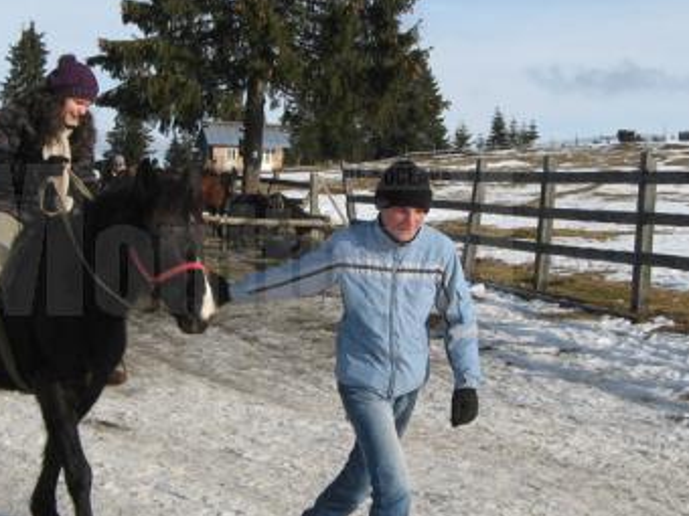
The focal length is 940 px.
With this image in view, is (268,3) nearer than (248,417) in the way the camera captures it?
No

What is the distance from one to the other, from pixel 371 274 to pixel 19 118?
2.12 m

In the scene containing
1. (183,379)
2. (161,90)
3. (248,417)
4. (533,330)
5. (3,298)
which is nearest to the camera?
(3,298)

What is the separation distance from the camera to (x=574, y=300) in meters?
12.5

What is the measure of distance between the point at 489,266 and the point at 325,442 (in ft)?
36.0

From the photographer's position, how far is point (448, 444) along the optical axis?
22.1 feet

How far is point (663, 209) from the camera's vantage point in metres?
28.8

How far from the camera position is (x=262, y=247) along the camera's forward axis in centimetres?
1781

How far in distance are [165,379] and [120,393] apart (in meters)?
0.70

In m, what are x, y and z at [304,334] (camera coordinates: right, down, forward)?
(-0.47, 0.89, 10.99)

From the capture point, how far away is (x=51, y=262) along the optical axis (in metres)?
4.41

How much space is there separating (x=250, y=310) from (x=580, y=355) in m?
4.56

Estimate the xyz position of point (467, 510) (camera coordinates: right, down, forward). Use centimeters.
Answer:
(67, 140, 537)

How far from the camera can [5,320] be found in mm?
4586

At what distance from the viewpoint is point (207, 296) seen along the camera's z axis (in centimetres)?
378

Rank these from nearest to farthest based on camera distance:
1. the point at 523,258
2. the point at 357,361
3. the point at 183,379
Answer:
the point at 357,361, the point at 183,379, the point at 523,258

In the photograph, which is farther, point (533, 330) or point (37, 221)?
point (533, 330)

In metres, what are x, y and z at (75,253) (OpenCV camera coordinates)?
(-1.26, -0.02, 4.31)

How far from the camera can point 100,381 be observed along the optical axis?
448cm

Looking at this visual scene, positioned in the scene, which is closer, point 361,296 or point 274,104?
point 361,296

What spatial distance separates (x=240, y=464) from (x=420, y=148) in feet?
239

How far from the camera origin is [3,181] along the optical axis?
4779mm

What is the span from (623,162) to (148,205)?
46708mm
